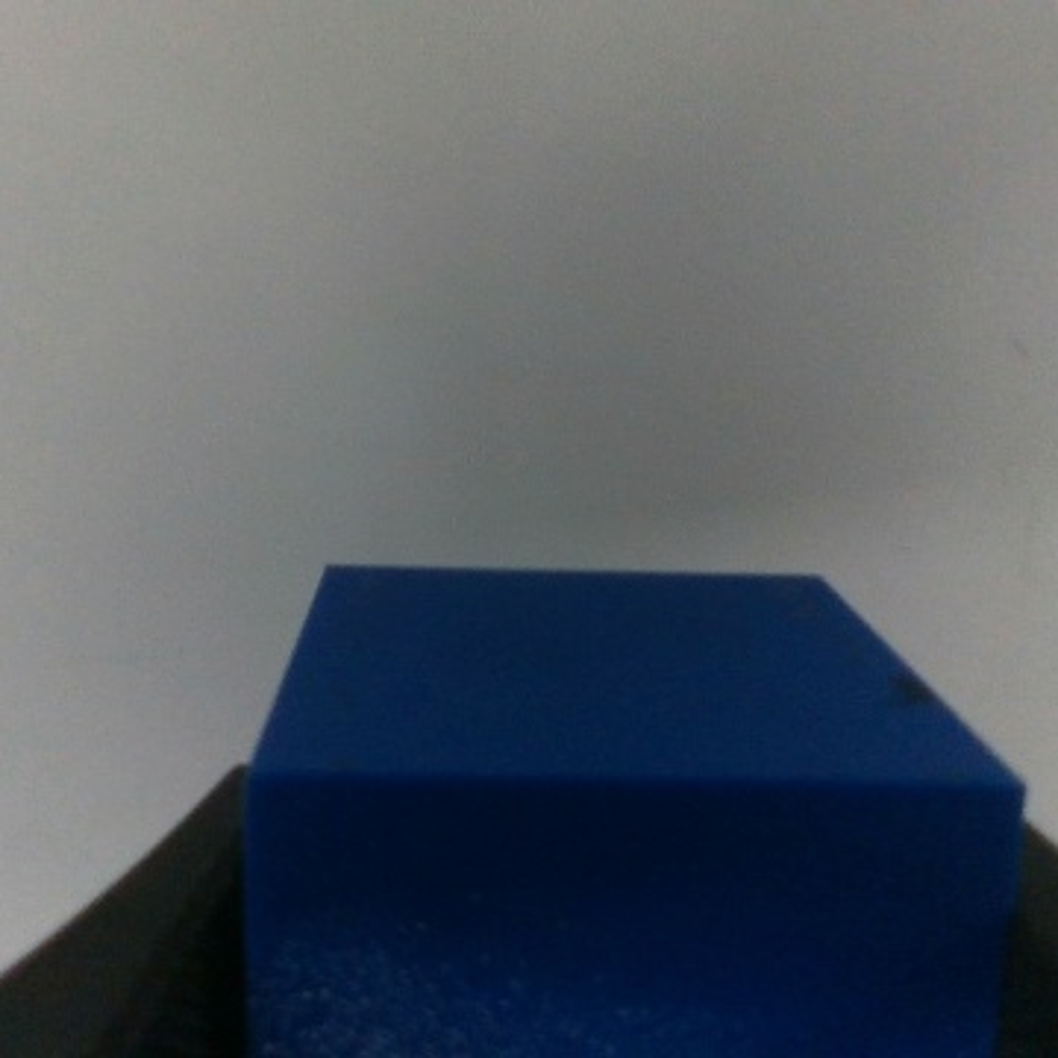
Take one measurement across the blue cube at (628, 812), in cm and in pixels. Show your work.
Real size ≈ 5.6 cm
Edge pixels: (248, 812), (1021, 812)
Size in pixels = 1021 − 248 = 773 px
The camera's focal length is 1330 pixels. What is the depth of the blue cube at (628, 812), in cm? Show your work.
Depth = focal length × real size / size in pixels = 1330 × 5.6 / 773 = 9.6 cm
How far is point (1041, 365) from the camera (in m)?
0.21
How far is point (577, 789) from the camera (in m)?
0.10
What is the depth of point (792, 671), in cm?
12.2
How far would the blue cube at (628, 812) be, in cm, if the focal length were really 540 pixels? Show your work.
Depth = focal length × real size / size in pixels = 540 × 5.6 / 773 = 3.9 cm
